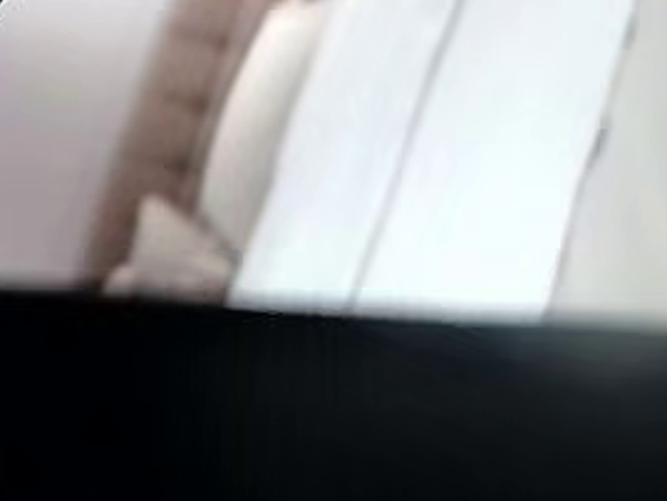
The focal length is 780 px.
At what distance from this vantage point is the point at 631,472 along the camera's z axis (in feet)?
0.42

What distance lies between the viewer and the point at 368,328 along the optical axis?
128 millimetres

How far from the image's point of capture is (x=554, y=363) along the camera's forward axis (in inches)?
5.19

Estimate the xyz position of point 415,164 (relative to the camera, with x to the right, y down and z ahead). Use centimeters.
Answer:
(9.2, -10.1, 96.5)

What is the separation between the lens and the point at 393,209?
0.98 metres

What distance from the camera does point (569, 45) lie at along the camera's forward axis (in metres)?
0.78

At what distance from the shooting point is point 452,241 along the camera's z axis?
2.746 ft

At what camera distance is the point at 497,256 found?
0.76 metres

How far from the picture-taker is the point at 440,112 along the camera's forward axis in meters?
0.95

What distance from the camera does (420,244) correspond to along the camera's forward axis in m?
0.89
